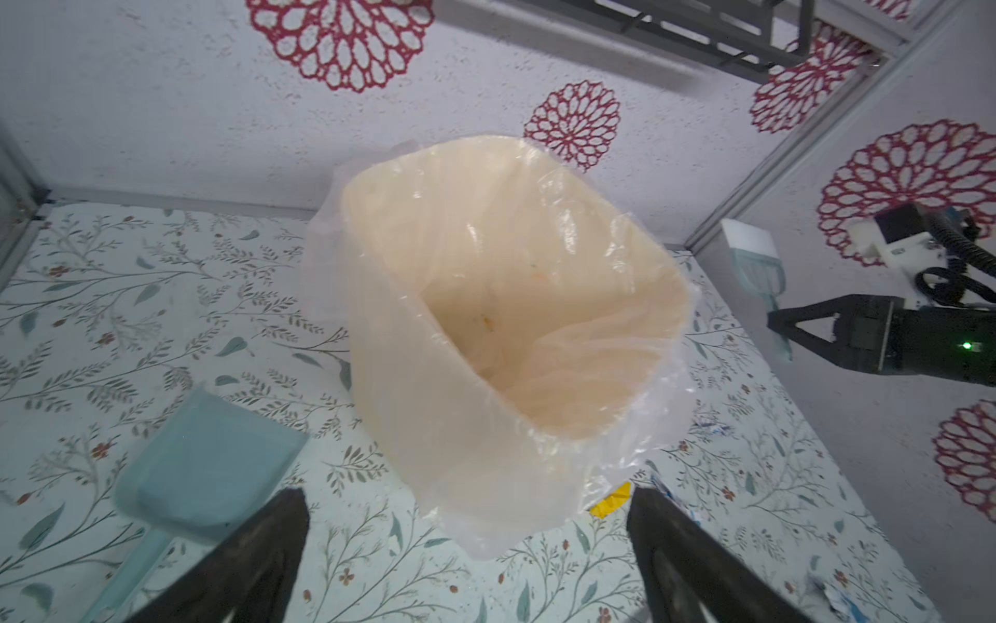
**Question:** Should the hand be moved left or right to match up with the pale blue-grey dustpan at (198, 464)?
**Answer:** Left.

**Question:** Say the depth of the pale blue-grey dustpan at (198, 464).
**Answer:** 13.0 inches.

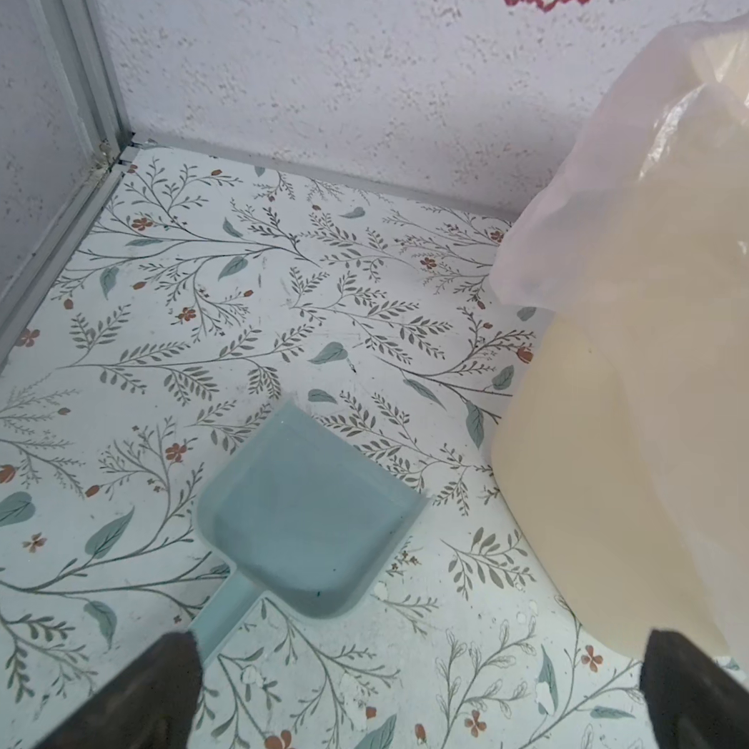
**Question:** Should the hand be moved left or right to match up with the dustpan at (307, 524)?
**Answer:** Left.

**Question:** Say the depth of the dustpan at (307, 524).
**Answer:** 12.3 inches.

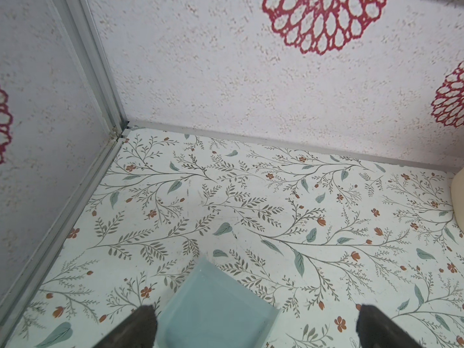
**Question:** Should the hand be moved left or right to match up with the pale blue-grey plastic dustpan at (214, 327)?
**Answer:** Left.

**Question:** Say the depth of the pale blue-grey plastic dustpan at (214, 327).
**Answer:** 10.6 inches.

